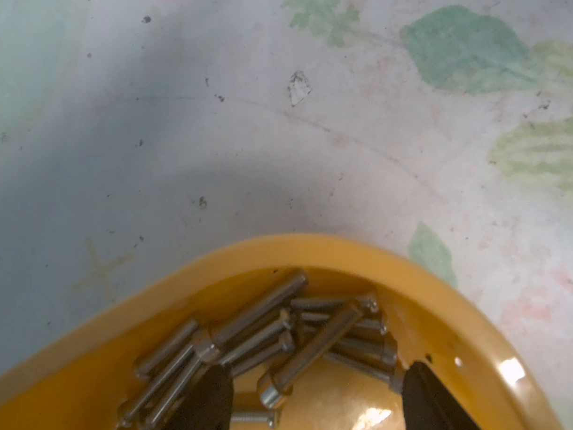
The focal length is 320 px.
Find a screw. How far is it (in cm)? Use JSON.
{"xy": [275, 385], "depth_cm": 11.5}
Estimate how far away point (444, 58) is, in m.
0.12
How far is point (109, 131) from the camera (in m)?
0.14
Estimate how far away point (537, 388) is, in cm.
11.3
